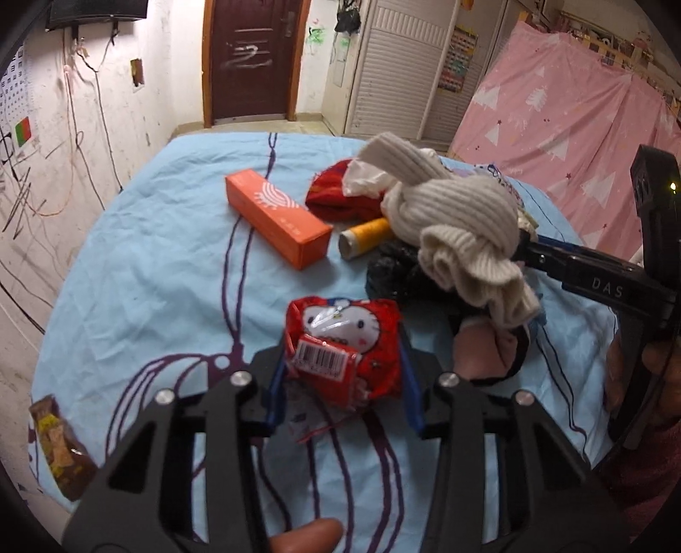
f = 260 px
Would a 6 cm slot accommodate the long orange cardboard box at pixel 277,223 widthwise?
yes
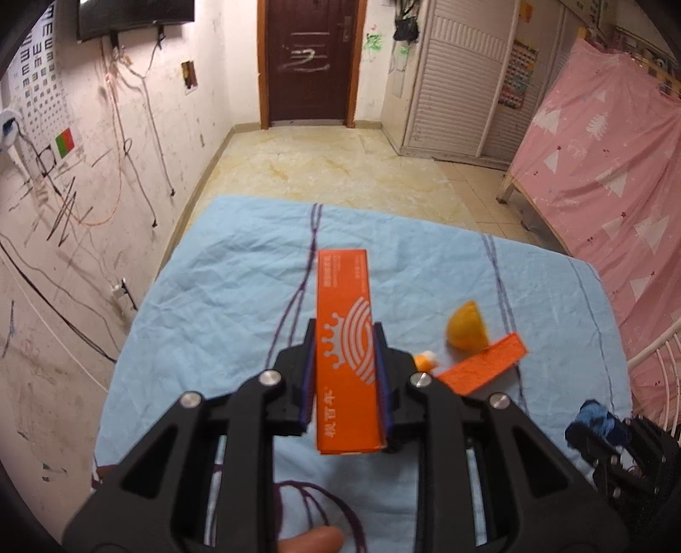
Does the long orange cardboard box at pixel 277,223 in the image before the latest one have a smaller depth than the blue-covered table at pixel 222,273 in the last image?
yes
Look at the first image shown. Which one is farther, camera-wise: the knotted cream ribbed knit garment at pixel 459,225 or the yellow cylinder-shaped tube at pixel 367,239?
yellow cylinder-shaped tube
